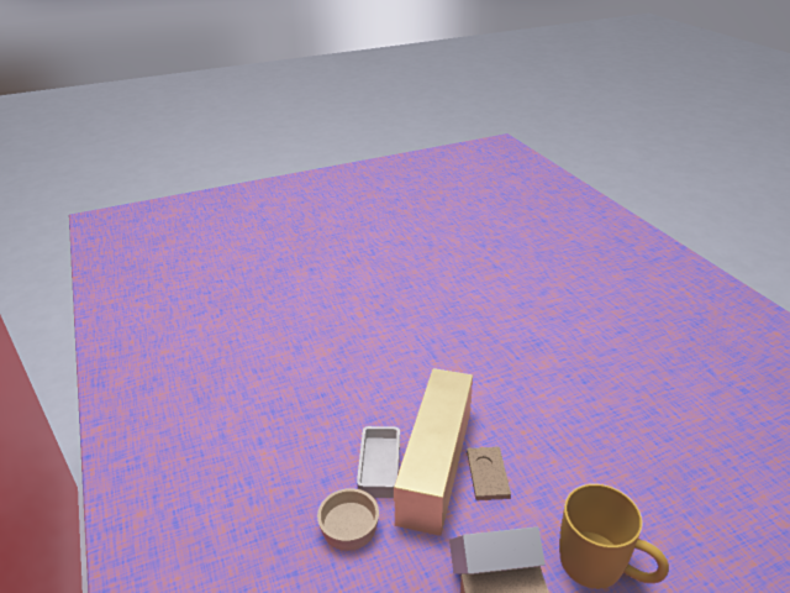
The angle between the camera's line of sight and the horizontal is 35°.
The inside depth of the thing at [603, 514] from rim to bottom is 7 centimeters.
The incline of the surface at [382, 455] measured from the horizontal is 0°.
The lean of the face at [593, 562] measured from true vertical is 2°.
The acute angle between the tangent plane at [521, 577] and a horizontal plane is 0°.
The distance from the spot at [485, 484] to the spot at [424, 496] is 10 centimeters.
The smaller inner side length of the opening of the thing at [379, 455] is 4 centimeters.
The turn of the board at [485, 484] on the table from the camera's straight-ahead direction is 2°.
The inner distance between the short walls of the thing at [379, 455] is 8 centimeters.
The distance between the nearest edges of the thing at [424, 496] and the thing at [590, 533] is 12 centimeters.
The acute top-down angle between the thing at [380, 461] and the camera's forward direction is 3°.
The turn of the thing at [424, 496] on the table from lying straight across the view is 75°.
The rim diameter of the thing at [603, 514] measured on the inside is 7 centimeters.
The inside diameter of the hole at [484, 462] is 2 centimeters.
